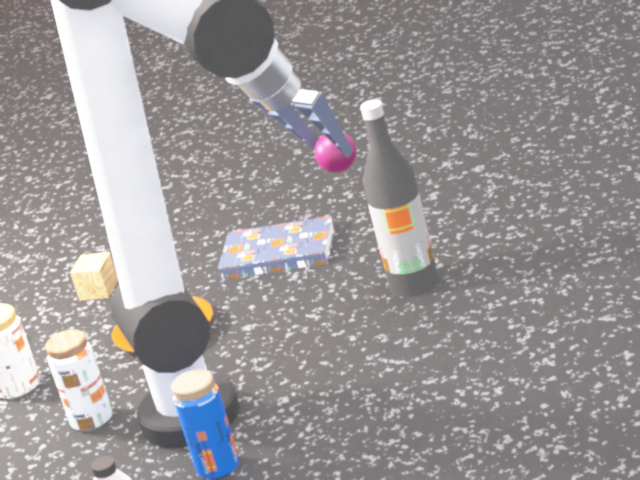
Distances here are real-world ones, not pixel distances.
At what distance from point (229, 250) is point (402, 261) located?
0.363 meters

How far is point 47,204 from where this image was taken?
11.426 ft

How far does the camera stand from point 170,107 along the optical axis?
12.280ft

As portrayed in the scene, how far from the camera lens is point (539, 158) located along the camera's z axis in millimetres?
3193

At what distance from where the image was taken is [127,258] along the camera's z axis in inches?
101.37

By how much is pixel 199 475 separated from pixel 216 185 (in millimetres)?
893

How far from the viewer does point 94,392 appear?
274.6 centimetres

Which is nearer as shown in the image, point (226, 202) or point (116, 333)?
point (116, 333)

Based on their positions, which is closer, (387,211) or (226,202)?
(387,211)

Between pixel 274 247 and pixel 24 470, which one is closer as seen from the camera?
pixel 24 470

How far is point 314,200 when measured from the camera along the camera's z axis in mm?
3249

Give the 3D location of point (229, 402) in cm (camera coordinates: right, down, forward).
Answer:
(-12.5, 22.4, 269.0)

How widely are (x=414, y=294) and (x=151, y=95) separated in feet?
3.612

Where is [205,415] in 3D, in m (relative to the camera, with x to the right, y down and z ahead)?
(-0.149, 0.228, 2.538)

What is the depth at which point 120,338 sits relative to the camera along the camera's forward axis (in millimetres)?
2953

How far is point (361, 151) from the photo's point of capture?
11.067ft

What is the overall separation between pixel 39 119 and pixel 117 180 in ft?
4.475
